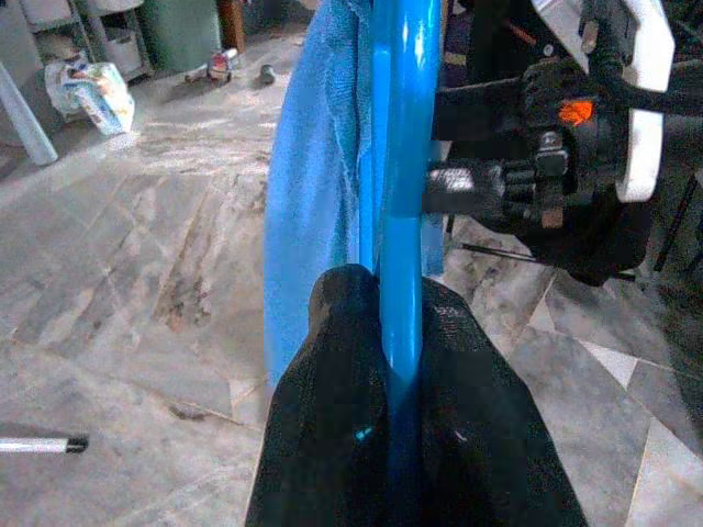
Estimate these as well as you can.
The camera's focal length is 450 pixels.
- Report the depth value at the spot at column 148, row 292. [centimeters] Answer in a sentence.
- The camera depth at the spot at column 148, row 292 is 112.5cm.
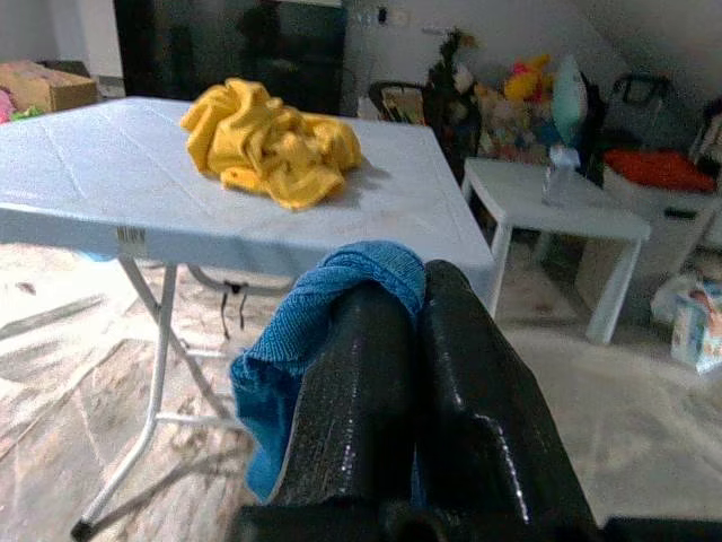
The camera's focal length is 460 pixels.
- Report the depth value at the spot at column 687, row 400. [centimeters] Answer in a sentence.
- The camera depth at the spot at column 687, row 400 is 135.9cm.
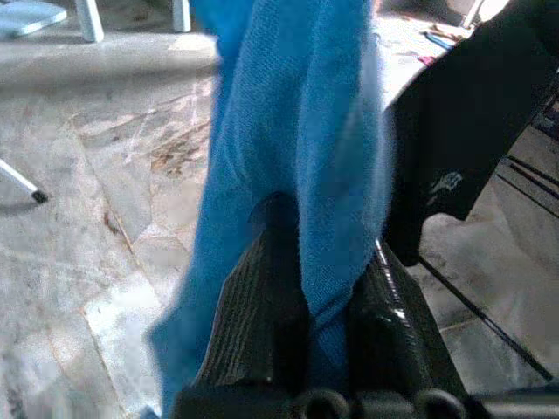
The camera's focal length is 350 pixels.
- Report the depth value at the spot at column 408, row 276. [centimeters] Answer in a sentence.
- The camera depth at the spot at column 408, row 276 is 6.5cm.
